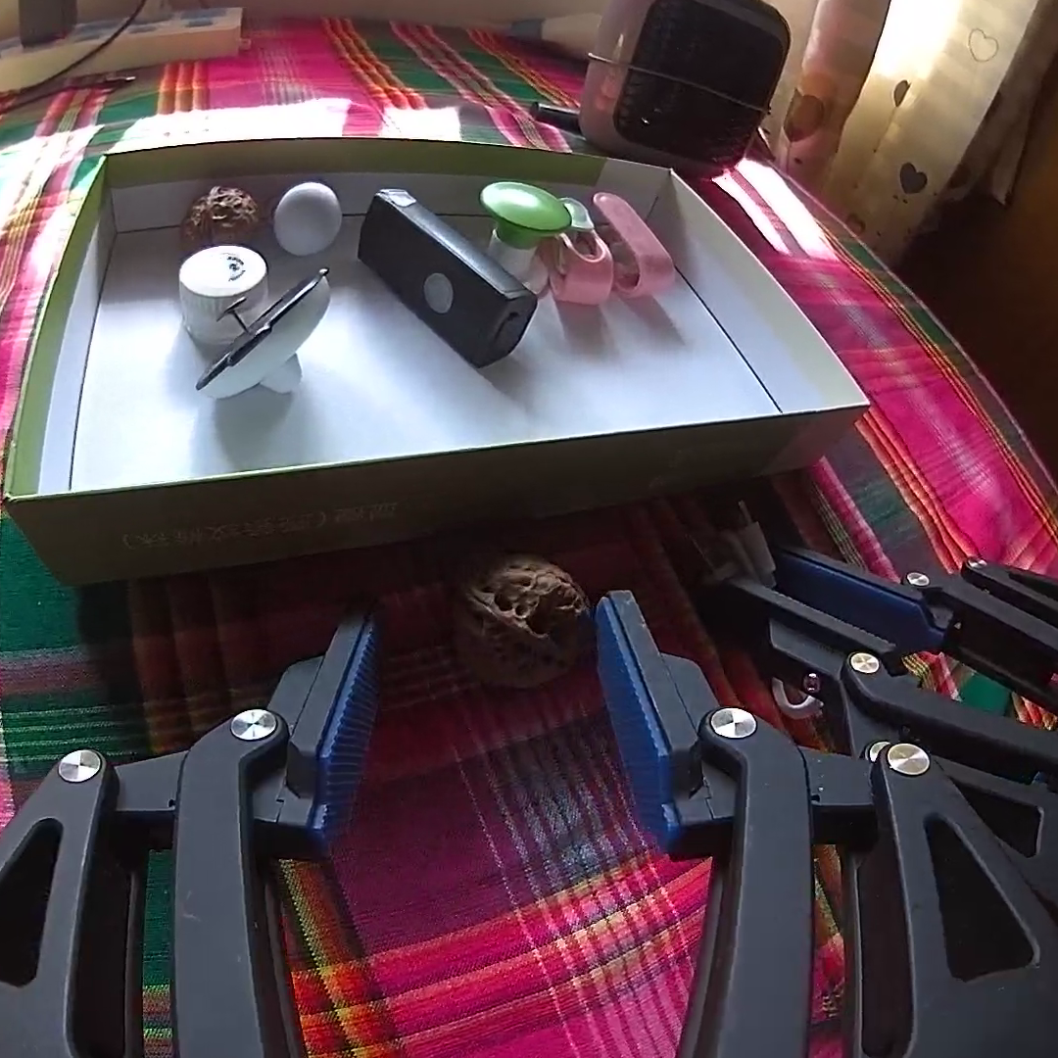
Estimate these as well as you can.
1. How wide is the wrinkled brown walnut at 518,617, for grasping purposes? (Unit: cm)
2.6 centimetres
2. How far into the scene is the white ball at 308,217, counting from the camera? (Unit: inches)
7.4 inches
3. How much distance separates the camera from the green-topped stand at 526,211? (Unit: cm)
19.8 centimetres
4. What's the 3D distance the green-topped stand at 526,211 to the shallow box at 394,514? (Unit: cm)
12.3 centimetres
